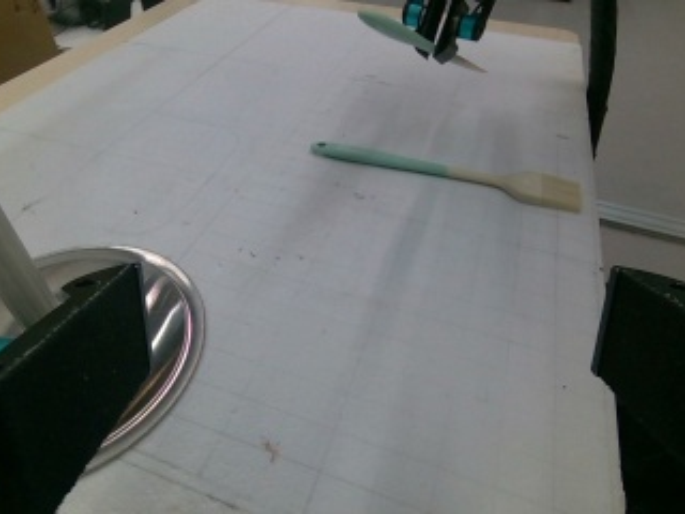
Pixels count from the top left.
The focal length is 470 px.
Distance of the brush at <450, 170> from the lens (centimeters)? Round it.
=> About 35 centimeters
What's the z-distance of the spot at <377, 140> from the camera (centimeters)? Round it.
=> About 39 centimeters
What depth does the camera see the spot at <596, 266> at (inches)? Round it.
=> About 12 inches
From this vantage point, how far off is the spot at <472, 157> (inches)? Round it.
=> About 15 inches
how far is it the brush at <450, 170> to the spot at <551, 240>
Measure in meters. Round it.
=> About 0.09 meters
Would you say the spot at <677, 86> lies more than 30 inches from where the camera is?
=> Yes
